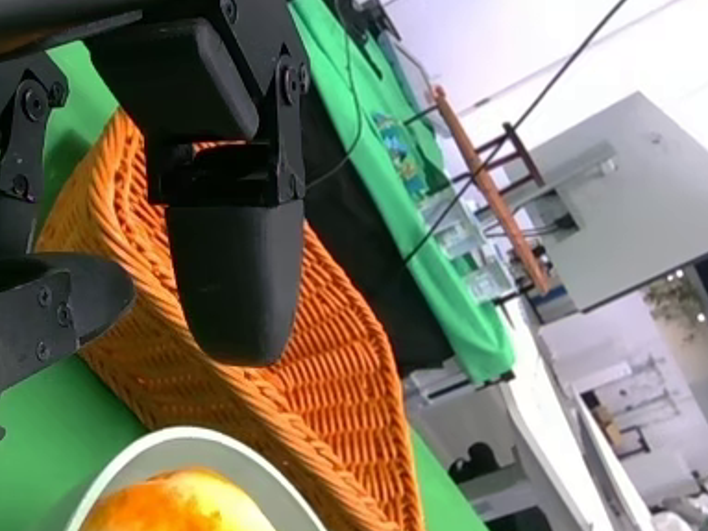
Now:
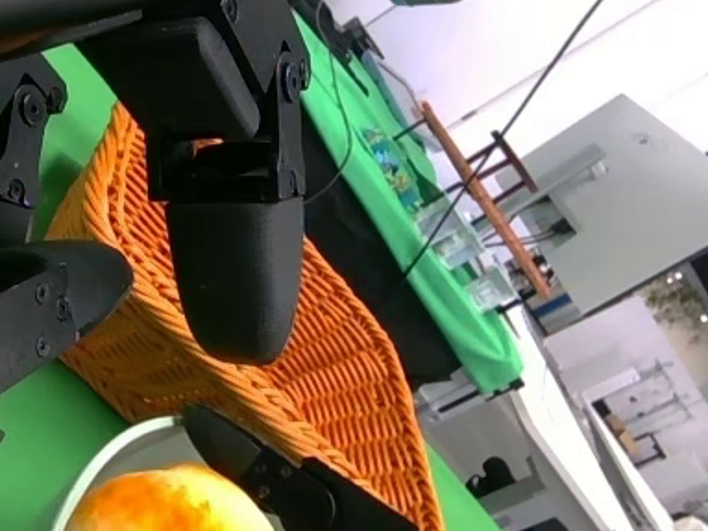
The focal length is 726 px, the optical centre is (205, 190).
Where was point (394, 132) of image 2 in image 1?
[405, 117]
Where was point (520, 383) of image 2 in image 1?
[511, 376]
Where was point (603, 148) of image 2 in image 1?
[614, 146]
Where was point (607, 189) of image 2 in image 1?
[614, 187]
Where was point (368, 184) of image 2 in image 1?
[375, 169]
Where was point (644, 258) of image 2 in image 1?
[646, 259]
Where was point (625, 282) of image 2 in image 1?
[626, 280]
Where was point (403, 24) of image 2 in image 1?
[423, 7]
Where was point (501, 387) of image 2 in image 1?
[492, 378]
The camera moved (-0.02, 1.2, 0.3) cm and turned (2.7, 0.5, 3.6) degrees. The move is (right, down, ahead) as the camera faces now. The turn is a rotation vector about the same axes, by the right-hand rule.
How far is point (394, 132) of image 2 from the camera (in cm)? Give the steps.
Match in image 1: (405, 117)
Lens distortion: small
With the camera's turn undone = (405, 117) rotated by (-2.7, -0.5, -3.6) degrees = (394, 139)
Disparity in y = 139 - 132 = 7 px, too small to triangulate
Estimated depth: about 134.5 cm
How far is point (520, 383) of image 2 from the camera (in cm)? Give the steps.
Match in image 1: (511, 376)
Lens distortion: small
With the camera's turn undone = (511, 376) rotated by (-2.7, -0.5, -3.6) degrees = (520, 392)
Disparity in y = 392 - 383 = 9 px, too small to triangulate
Estimated depth: about 107.8 cm
